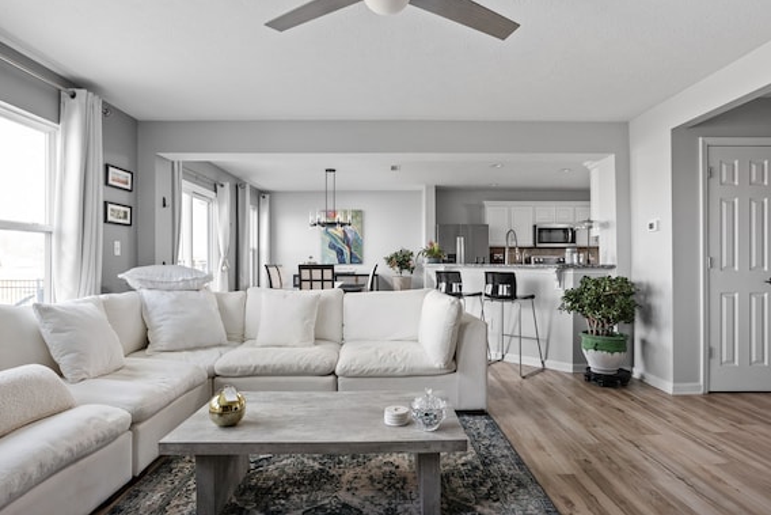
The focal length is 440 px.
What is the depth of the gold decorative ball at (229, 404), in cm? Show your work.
Edge pixels: (227, 386), (227, 427)
Physical span ≈ 17.8 cm
Span in the image = 427 - 386 = 41 px
Depth = focal length * physical span / span in the image = 440 * 17.8 / 41 = 191.0 cm
